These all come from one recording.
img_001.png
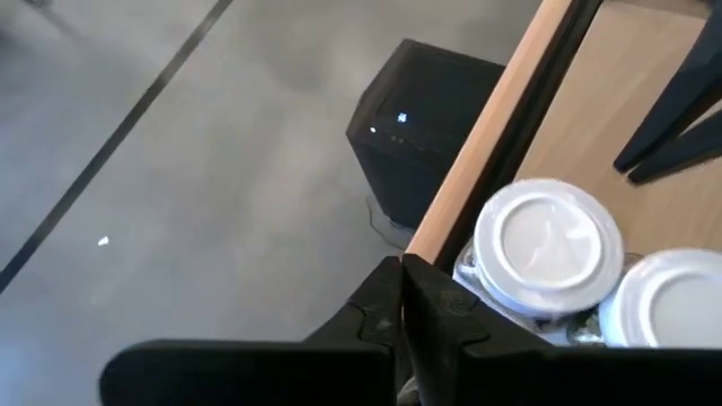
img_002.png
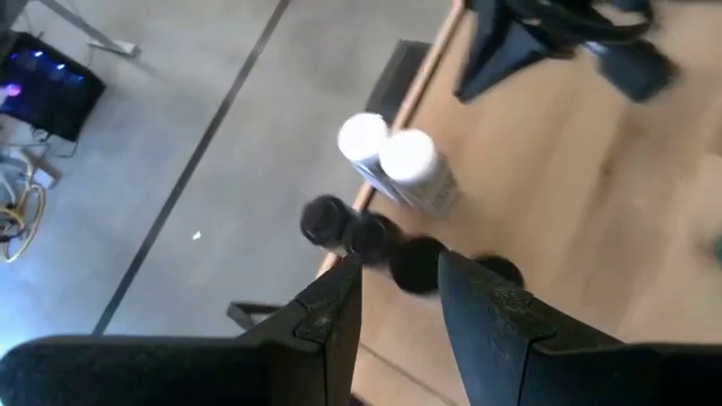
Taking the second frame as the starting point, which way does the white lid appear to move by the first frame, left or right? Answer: Right.
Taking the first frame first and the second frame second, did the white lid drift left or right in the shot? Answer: Left.
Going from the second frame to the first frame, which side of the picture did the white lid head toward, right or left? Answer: Right.
